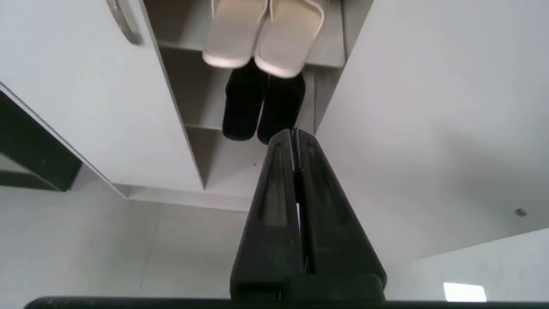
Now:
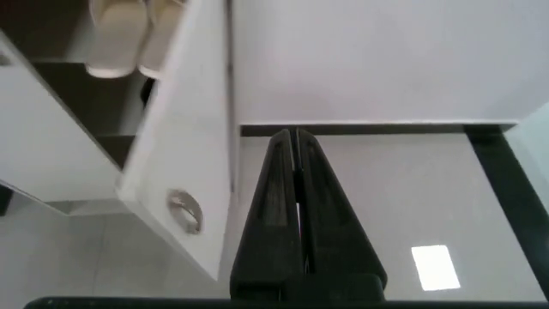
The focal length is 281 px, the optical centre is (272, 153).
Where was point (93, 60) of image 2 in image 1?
[210, 48]
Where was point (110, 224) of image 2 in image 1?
[165, 214]
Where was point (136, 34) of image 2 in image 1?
[253, 26]
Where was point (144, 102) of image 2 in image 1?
[227, 97]
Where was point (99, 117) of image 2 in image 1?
[181, 106]
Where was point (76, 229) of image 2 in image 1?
[133, 214]
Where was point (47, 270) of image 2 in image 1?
[102, 250]
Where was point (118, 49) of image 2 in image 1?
[234, 39]
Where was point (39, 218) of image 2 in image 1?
[101, 197]
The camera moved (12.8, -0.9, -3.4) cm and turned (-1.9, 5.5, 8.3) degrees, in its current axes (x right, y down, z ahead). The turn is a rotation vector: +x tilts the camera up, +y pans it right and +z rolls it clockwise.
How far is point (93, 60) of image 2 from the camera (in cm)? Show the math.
In image 1: (210, 48)
Lens distortion: small
Corrected for the turn = (210, 48) rotated by (1.9, -5.5, -8.3) degrees = (164, 47)
Parallax in x = 164 − 93 = 71 px
Pixels from centre = 164 − 272 = -108 px
Depth = (focal length × move right − pixels from centre × move ahead) / parallax = (281 × 12.8 − (-108) × (-3.4)) / 71 = (3596.8 − 367.2) / 71 = 3229.6 / 71 = 45.5 cm
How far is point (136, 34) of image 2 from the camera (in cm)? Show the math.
In image 1: (253, 26)
Lens distortion: small
Corrected for the turn = (253, 26) rotated by (1.9, -5.5, -8.3) degrees = (206, 19)
Parallax in x = 206 − 136 = 70 px
Pixels from centre = 206 − 272 = -66 px
Depth = (focal length × move right − pixels from centre × move ahead) / parallax = (281 × 12.8 − (-66) × (-3.4)) / 70 = (3596.8 − 224.4) / 70 = 3372.4 / 70 = 48.2 cm
